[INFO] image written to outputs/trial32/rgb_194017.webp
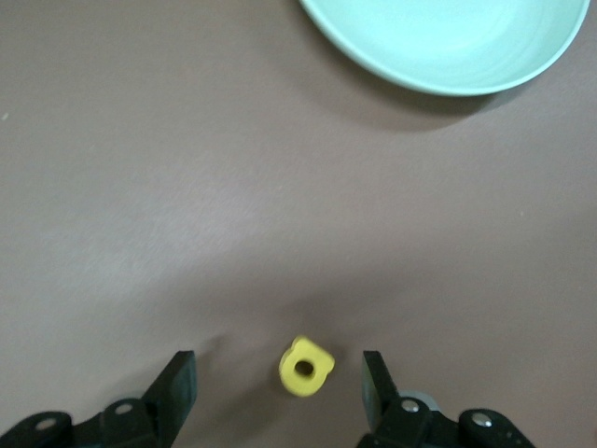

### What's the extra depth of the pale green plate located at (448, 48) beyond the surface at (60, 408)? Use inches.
approx. 2.0 inches

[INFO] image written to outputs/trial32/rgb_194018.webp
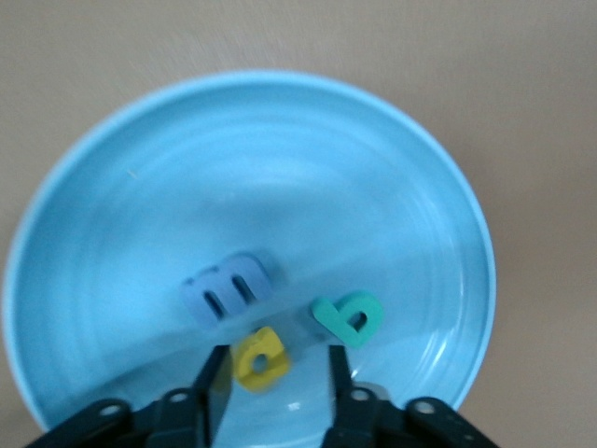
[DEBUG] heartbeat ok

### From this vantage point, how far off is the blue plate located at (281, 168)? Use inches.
approx. 6.1 inches

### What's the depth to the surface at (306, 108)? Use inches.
approx. 5.6 inches

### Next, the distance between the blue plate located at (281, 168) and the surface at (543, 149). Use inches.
approx. 5.2 inches

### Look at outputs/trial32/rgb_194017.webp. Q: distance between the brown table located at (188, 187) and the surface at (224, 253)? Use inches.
approx. 1.6 inches

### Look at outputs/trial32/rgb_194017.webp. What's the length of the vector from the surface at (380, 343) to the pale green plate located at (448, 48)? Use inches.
approx. 7.2 inches

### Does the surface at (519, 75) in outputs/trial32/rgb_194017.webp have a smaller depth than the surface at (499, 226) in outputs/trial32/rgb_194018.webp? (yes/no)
no

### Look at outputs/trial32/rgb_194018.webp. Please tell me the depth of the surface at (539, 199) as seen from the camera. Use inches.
approx. 7.2 inches

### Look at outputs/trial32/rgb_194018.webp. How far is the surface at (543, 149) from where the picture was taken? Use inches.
approx. 7.0 inches

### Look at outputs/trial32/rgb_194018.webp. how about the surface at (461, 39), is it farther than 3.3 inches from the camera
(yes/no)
yes

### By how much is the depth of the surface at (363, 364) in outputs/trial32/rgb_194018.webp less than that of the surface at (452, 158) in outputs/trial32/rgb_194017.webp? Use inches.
1.9 inches

